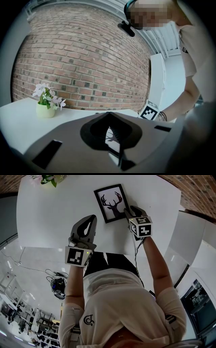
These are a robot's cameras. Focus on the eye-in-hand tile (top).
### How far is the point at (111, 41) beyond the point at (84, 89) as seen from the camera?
77mm.

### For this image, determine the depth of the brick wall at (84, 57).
393mm.

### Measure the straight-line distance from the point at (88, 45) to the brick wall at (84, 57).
141mm.

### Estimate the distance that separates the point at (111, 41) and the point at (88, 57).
371mm.

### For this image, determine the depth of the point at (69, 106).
363mm.

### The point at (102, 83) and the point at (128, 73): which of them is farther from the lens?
The point at (128, 73).

